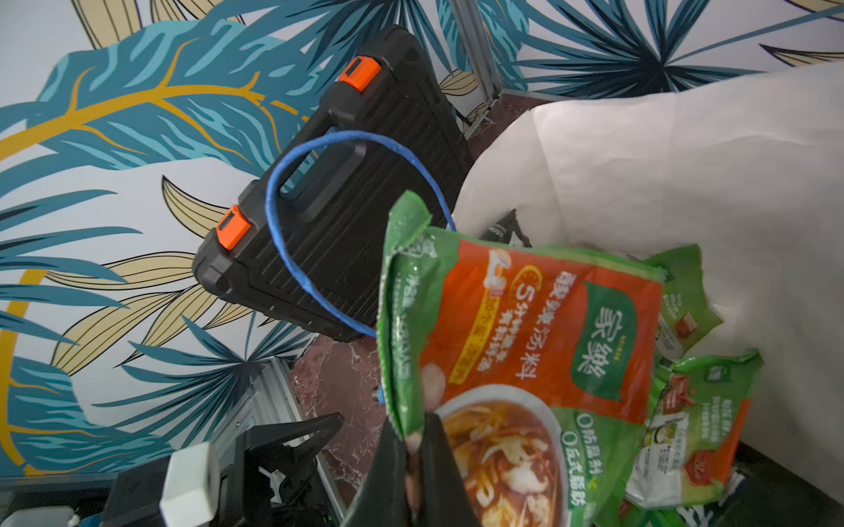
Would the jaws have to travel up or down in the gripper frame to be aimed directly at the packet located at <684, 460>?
down
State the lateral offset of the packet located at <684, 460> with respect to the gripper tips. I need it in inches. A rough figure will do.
right 7
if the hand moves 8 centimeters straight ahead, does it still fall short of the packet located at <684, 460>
No.
